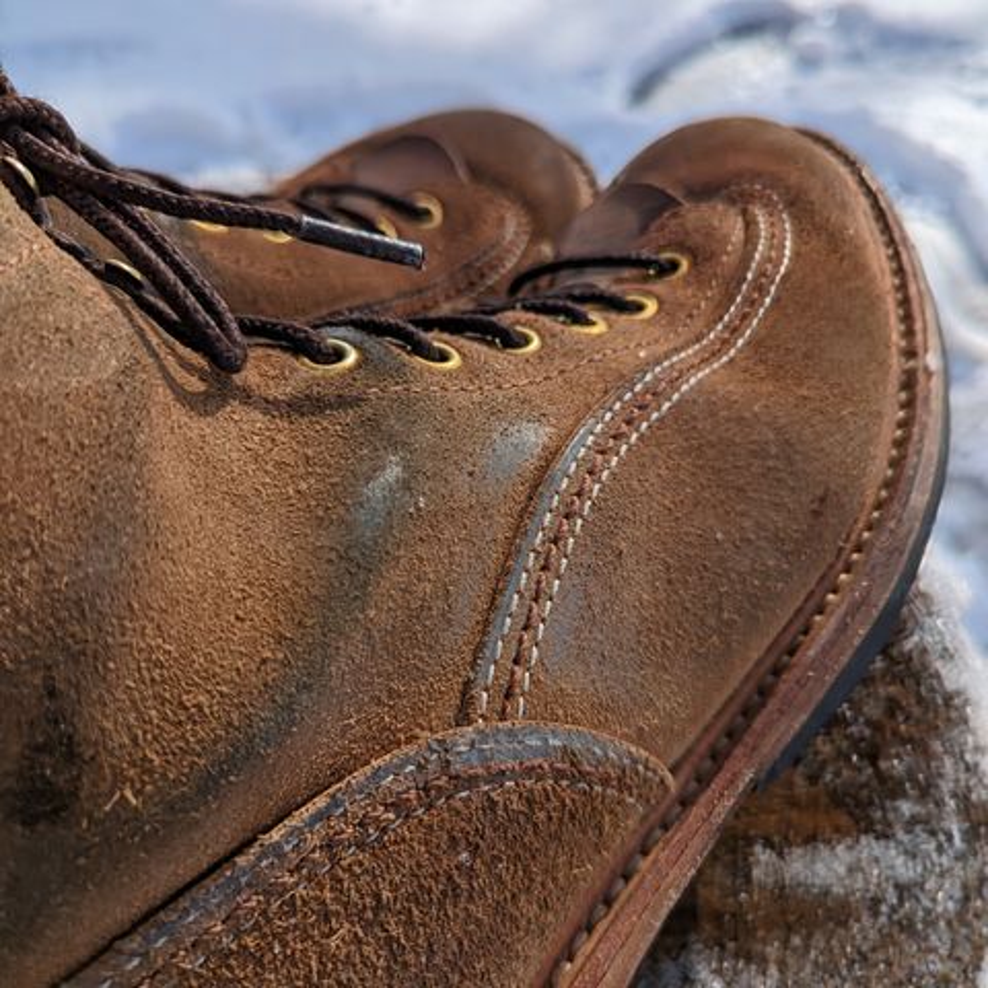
**Question:** Which is at less depth: the lace aglet at (361, 241) or the brown leather boot at (410, 196)?
**Answer:** the lace aglet

**Question:** Estimate depth: the brass eyelet at (336, 365). Use inches.
**Answer:** 13.2 in

**Question:** In three-dimensional space, how far apart are the lace aglet at (361, 241) and the brown leather boot at (410, 196), in inches?
**Answer:** 6.0 in

**Question:** Estimate depth: point (64, 744). Use inches.
**Answer:** 11.1 in

**Question:** Need the camera-distance difference: point (48, 58) minus point (772, 140). Use inches.
**Answer:** 6.1 in

**Question:** How far off is point (772, 140) from the brass eyelet at (336, 365), in inches?
**Answer:** 5.7 in

**Question:** Point (237, 416) is how far from the camera, in inches?
**Answer:** 12.6 in

**Question:** Find the real distance, not the image one, between point (237, 416) and point (64, 744). Use inches.
**Answer:** 2.5 in

